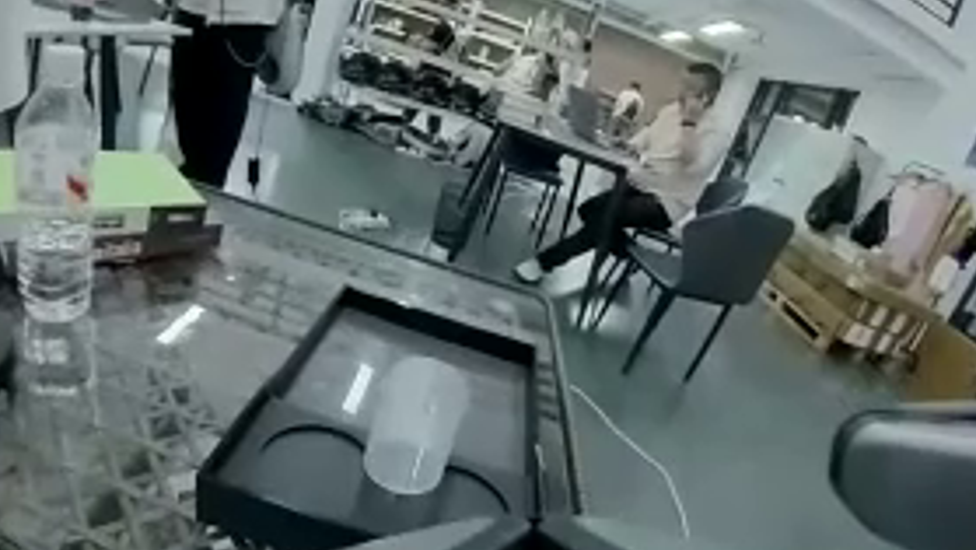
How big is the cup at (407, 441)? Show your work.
True span ≈ 9.1 cm
Edge pixels: (391, 491), (435, 362)
Span in pixels = √((435 - 391)² + (491 - 362)²) = 136 px
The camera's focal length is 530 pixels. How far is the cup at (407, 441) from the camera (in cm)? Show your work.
Depth = focal length · true span / span in pixels = 530 · 9.1 / 136 = 35.5 cm
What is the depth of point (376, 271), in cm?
67.0
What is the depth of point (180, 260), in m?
0.524
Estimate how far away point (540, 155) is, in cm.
285.3
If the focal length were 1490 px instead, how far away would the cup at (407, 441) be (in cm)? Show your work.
Depth = focal length · true span / span in pixels = 1490 · 9.1 / 136 = 99.7 cm
